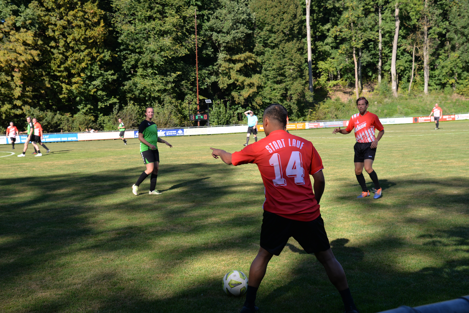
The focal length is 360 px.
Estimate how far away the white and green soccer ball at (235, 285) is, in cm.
393.9
